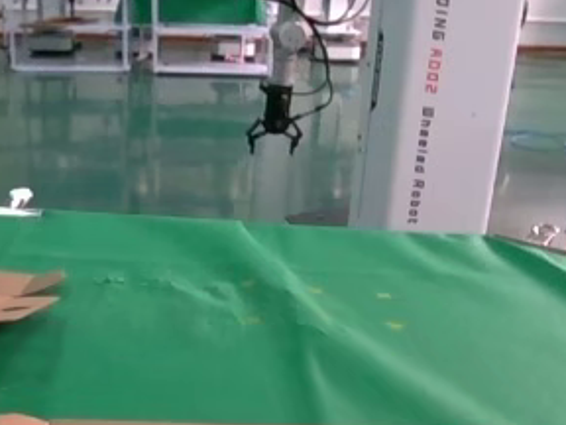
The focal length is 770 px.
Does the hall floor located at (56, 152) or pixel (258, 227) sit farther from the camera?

the hall floor located at (56, 152)

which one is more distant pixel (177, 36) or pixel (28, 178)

pixel (177, 36)

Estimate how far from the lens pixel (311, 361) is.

about 0.58 m

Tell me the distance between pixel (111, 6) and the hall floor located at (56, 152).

about 2.48 m

